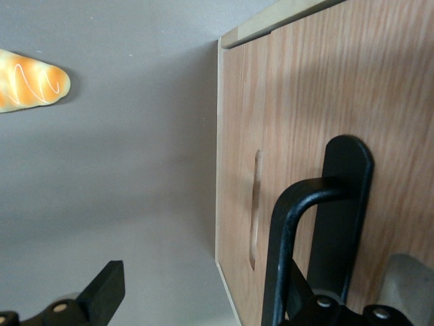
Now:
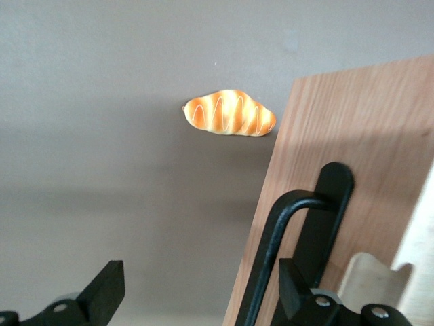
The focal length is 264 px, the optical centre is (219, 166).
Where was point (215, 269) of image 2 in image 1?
[79, 269]
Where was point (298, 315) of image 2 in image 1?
on the gripper
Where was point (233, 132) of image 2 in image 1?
[1, 106]
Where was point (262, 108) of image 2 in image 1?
[32, 66]
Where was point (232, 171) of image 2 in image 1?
[44, 155]
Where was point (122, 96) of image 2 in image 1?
out of view
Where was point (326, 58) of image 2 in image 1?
out of view
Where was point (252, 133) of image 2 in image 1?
[35, 102]
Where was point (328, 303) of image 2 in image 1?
on the gripper
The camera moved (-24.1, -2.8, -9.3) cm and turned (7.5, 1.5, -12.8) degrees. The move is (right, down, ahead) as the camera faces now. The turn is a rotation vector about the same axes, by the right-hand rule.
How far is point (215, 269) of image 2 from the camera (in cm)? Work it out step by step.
In image 1: (79, 269)
Lens distortion: small
Without the rotation = (79, 269) rotated by (-7.5, -1.5, 12.8) degrees = (37, 275)
Parallax in x = 37 - 215 = -178 px
Pixels from centre = 37 - 219 = -182 px
Depth = (focal length * move right - pixels from centre * move ahead) / parallax = (264 * (-24.1) - (-182) * (-9.3)) / (-178) = (-6362.4 - 1692.6) / (-178) = -8055 / (-178) = 45.3 cm
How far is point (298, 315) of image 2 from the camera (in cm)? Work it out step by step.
In image 1: it moves with the camera, so can't triangulate
Depth ≈ 9.3 cm
